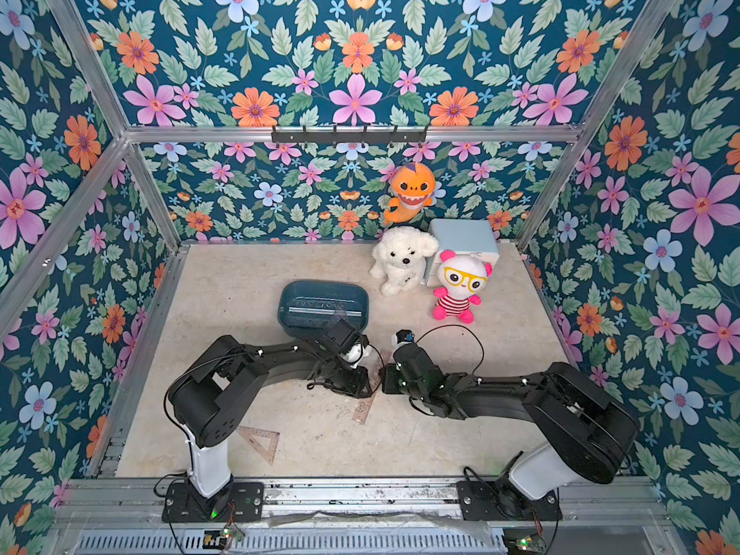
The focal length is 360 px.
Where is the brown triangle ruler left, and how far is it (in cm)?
(248, 433), 84.7 cm
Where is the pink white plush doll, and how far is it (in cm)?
(463, 278), 94.3 cm
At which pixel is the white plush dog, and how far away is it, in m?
(400, 253), 0.967 m
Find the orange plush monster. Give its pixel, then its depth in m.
(413, 184), 0.986 m
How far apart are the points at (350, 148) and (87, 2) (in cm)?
64.8
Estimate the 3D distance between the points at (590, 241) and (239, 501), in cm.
104.9
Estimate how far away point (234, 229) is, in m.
1.226
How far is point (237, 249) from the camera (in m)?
1.229
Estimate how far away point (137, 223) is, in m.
1.064
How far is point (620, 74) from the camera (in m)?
0.822
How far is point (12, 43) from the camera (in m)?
0.650
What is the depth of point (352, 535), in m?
0.716
